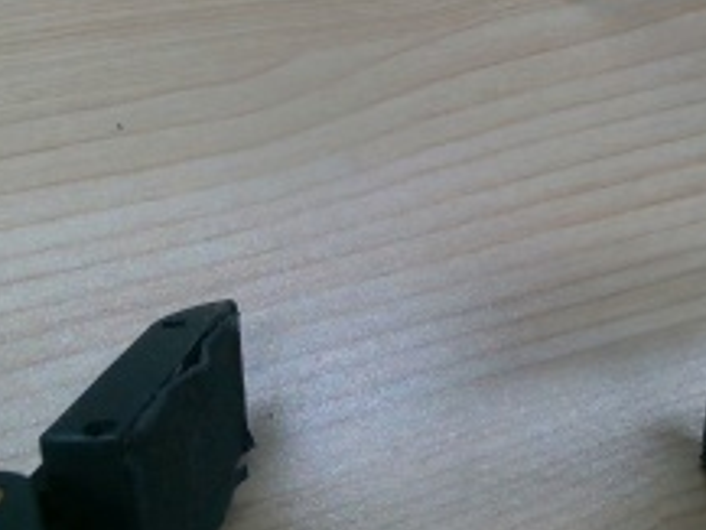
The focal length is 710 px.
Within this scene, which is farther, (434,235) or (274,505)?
(434,235)

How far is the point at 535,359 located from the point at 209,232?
2.40 inches

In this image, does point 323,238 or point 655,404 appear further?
point 323,238

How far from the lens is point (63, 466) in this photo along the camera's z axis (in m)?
0.063

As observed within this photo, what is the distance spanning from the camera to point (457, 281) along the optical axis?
0.119 meters

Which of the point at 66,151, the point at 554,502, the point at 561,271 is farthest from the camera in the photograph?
the point at 66,151

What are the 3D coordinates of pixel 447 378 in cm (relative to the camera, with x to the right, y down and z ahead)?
(1.5, 1.8, 11.0)

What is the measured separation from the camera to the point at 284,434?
107 millimetres

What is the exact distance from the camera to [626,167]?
131mm

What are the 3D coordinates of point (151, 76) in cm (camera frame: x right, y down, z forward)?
(-4.1, -3.9, 15.1)

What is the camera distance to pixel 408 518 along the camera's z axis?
0.098 m

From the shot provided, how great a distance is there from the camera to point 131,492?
0.206 feet

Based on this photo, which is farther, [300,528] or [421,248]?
[421,248]

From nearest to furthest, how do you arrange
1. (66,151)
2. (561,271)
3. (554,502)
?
(554,502)
(561,271)
(66,151)

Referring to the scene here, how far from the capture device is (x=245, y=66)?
0.151 metres

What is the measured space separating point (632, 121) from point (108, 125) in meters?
0.103

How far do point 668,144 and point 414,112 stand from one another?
4.9 centimetres

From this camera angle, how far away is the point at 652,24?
0.151 m

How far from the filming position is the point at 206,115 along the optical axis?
0.473 ft

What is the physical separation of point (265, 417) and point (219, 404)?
2.7 centimetres

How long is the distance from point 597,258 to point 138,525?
3.43 inches

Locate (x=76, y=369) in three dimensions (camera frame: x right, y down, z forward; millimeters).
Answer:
(-44, 17, 115)
